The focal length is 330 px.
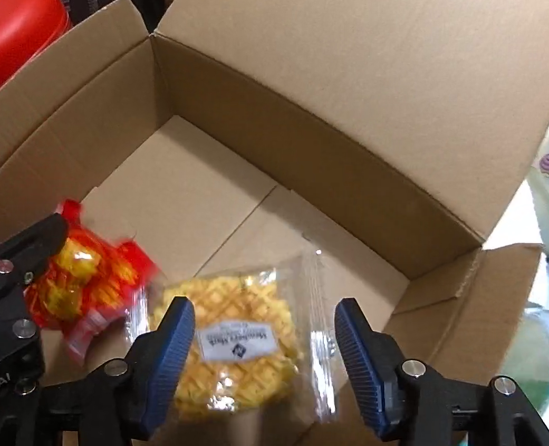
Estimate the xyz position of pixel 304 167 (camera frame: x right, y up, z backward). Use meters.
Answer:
(0.018, 0.033, -0.191)

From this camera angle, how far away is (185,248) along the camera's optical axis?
211mm

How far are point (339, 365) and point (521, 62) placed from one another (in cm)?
20.3

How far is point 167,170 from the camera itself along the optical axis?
0.763ft

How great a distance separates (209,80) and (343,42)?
0.08m

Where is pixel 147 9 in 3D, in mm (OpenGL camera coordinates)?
(-106, 182, -216)

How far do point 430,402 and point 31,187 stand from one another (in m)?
0.23

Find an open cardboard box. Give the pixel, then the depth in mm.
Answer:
(325, 112), 146 mm

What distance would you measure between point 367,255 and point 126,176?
0.614ft

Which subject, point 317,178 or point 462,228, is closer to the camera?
point 462,228

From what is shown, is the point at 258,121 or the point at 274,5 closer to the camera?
the point at 274,5

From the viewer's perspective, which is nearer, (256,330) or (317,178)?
(256,330)

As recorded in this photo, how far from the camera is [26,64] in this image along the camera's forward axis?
11.9 cm

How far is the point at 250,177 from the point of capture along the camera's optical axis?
23.1 centimetres

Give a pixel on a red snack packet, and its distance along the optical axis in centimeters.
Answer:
(93, 280), 17.1 centimeters

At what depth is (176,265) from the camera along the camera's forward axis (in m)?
0.21

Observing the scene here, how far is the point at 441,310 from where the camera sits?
137 millimetres

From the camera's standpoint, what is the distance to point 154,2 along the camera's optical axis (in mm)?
212

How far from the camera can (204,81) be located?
18.5cm
